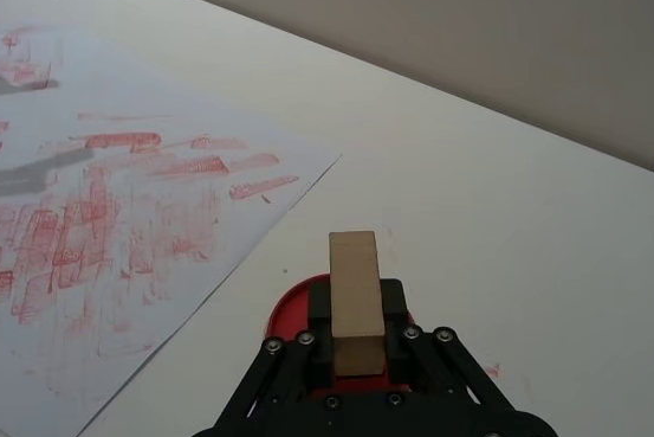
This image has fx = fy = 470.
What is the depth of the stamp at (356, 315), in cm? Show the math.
Physical size ~ 4.9 cm
Edges: (354, 231), (359, 376)
Size in the image = sqrt((359 - 354)**2 + (376 - 231)**2) = 145 px
Distance from the camera = focal length * physical size / size in the image = 470 * 4.9 / 145 = 15.9 cm
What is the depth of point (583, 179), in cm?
31.3
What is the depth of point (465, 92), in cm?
39.7
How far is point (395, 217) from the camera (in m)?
0.261
